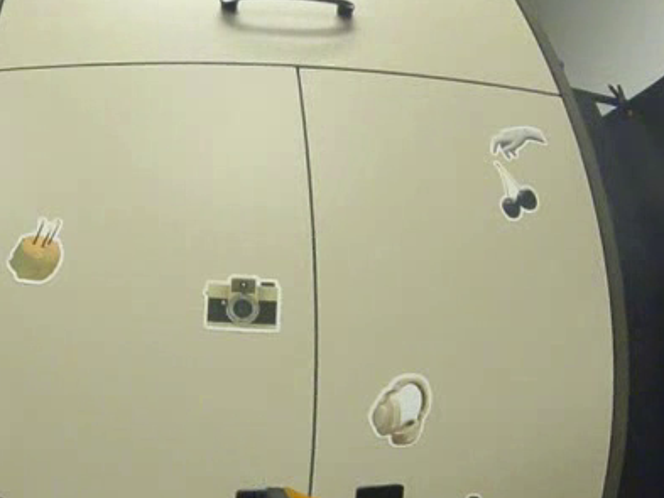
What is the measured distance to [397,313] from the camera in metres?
0.37

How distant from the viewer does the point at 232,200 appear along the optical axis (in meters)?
0.37

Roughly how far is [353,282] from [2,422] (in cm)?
25.8

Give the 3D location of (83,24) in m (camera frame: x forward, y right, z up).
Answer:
(0.402, -0.202, 0.230)

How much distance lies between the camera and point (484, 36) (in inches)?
19.63

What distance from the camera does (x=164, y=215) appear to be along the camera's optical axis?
1.169ft

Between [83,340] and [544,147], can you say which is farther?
[544,147]

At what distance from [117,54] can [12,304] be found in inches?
9.80

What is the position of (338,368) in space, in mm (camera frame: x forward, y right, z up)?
(348, 7, -88)

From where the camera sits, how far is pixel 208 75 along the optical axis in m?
0.41

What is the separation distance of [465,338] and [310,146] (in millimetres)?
192

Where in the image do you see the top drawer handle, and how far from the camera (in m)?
(288, 2), 0.455 m

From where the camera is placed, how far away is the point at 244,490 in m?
0.29

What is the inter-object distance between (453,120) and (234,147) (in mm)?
185

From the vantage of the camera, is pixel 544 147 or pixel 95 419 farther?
pixel 544 147

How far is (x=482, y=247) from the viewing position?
392mm

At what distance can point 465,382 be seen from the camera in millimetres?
364

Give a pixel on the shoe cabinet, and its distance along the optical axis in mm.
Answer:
[276,382], 337 mm
